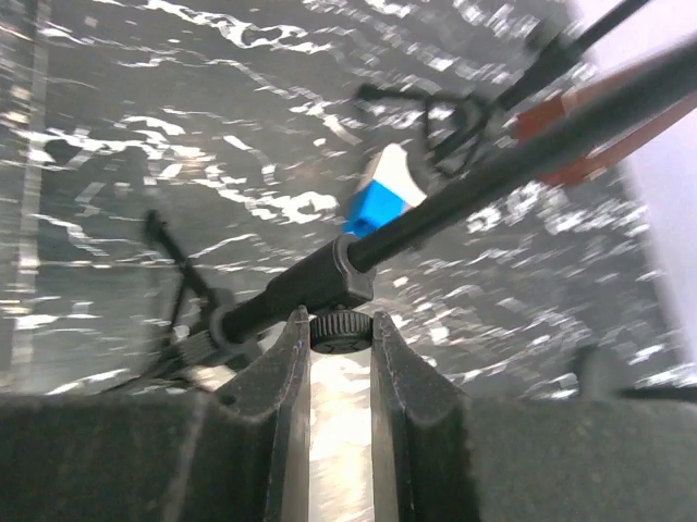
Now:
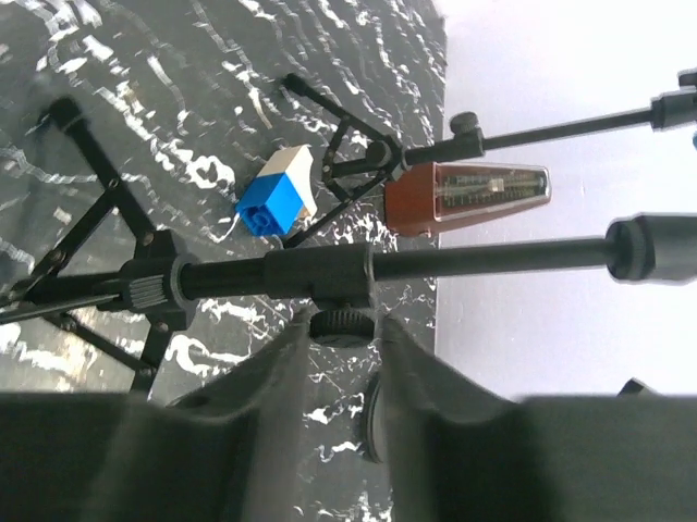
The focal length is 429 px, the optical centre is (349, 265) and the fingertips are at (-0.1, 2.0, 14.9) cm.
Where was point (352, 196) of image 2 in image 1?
[458, 171]
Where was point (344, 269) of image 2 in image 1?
[322, 273]
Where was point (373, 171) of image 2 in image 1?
[473, 136]
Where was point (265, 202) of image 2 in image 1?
[359, 215]
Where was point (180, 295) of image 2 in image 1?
[227, 342]
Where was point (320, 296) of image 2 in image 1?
[312, 305]
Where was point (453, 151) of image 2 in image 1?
[544, 72]
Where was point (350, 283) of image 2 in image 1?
[329, 285]
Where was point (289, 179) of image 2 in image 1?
[380, 184]
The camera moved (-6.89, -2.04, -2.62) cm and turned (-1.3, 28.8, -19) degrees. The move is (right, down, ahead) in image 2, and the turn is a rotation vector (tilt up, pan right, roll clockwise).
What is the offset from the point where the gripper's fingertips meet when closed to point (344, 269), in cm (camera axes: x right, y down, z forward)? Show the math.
Same point in image 1: (322, 273)
Lens distortion: small
Without the rotation = (322, 273) rotated by (1.3, -28.8, 19) degrees = (82, 212)
Shift in x = 82 - 344 = -262 px
Pixels from centre = 82 - 349 = -267 px
Depth = (focal length * move right - pixels from centre * move ahead) / shift = (429 * (-6.89) - (-267) * (-2.62)) / (-262) = (-2955.81 - 699.54) / (-262) = -3655.35 / (-262) = 14.0 cm
Right of the camera = (x - centre x) * depth / focal length = (344 - 349) * 14.0 / 429 = -0.2 cm
Down from the camera = (y - centre y) * depth / focal length = (269 - 265) * 14.0 / 429 = 0.1 cm
From the fingertips = (right, down, depth) - fingertips = (-0.2, 0.1, 14.0) - (-0.1, 2.0, 14.9) = (-0.1, -1.9, -0.9) cm
Between the fingers? no
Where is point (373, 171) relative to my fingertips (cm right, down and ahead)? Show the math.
Same point in image 1: (473, 136)
Lens distortion: small
Without the rotation = (473, 136) rotated by (1.3, -28.8, 19) degrees = (293, 141)
Shift in x = 293 - 373 = -80 px
Pixels from centre = 293 - 349 = -56 px
Depth = (focal length * move right - pixels from centre * move ahead) / shift = (429 * (-6.89) - (-56) * (-2.62)) / (-80) = (-2955.81 - 146.72) / (-80) = -3102.53 / (-80) = 38.8 cm
Right of the camera = (x - centre x) * depth / focal length = (373 - 349) * 38.8 / 429 = 2.2 cm
Down from the camera = (y - centre y) * depth / focal length = (171 - 265) * 38.8 / 429 = -8.5 cm
From the fingertips = (right, down, depth) - fingertips = (2.2, -8.5, 38.8) - (-0.1, 2.0, 14.9) = (2.3, -10.5, 23.9) cm
Between the fingers? no
